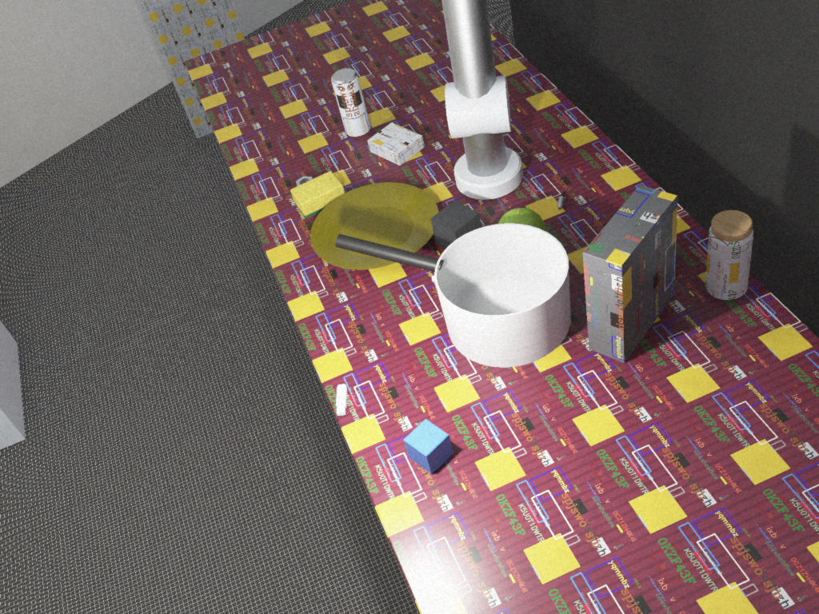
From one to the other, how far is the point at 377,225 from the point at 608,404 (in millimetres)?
576

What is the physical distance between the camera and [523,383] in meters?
1.344

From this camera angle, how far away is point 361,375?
1.414 meters

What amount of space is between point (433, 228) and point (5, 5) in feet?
7.447

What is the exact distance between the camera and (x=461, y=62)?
4.930ft

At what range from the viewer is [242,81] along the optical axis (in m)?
2.114

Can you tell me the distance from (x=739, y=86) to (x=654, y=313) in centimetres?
51.0

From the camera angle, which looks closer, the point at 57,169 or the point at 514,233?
the point at 514,233

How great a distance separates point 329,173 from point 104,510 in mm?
1084

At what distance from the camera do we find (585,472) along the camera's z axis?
1.219m

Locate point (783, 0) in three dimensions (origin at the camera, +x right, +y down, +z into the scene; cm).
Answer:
(57.6, -47.3, 140.2)

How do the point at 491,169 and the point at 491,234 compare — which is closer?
the point at 491,234

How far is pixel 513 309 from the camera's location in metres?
1.445

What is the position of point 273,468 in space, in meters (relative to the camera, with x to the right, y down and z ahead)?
(-0.332, 0.395, 2.230)

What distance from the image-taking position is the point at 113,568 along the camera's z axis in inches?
83.25

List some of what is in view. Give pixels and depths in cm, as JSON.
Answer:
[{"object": "cube", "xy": [453, 223], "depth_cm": 153.3}, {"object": "plug", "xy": [341, 399], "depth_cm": 136.9}]

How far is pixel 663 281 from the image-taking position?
1347 mm

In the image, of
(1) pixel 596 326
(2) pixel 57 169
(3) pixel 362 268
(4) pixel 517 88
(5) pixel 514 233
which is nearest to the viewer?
(1) pixel 596 326
